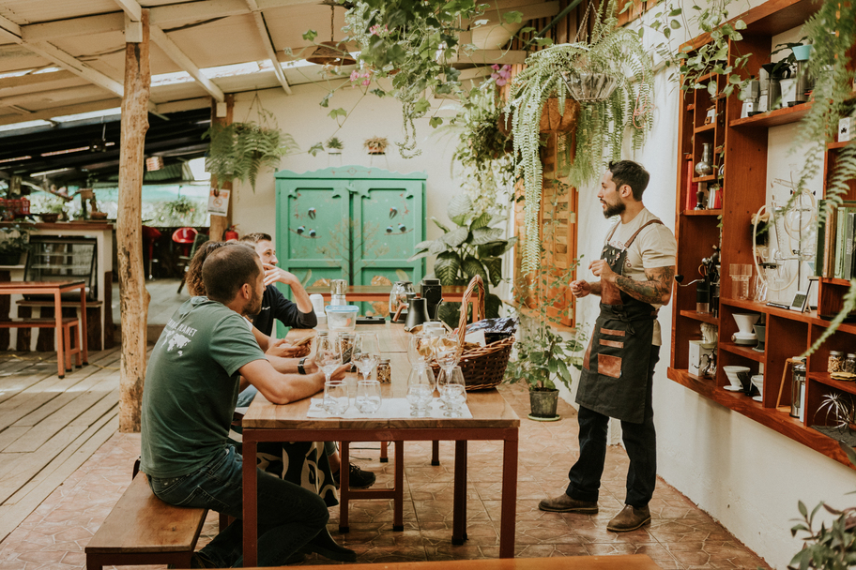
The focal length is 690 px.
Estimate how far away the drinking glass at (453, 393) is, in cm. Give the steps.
Opposite edges: (445, 369), (455, 413)
True size: about 13.6 cm
Apparent size = sqrt((455 - 445)^2 + (413 - 369)^2) = 45 px
Distance = focal length * true size / apparent size = 690 * 13.6 / 45 = 208.5 cm
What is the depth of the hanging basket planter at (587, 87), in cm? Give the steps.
Opposite edges: (565, 82), (617, 82)
True size: about 26.6 cm
Apparent size = 617 - 565 = 52 px
Distance = focal length * true size / apparent size = 690 * 26.6 / 52 = 353.0 cm
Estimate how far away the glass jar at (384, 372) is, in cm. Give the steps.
Opposite edges: (383, 359), (383, 383)
True size: about 8.6 cm
Apparent size = 383 - 359 = 24 px
Distance = focal length * true size / apparent size = 690 * 8.6 / 24 = 247.2 cm
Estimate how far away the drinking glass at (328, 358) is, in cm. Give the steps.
Opposite edges: (319, 334), (327, 382)
True size: about 16.0 cm
Apparent size = sqrt((327 - 319)^2 + (382 - 334)^2) = 49 px
Distance = focal length * true size / apparent size = 690 * 16.0 / 49 = 225.3 cm
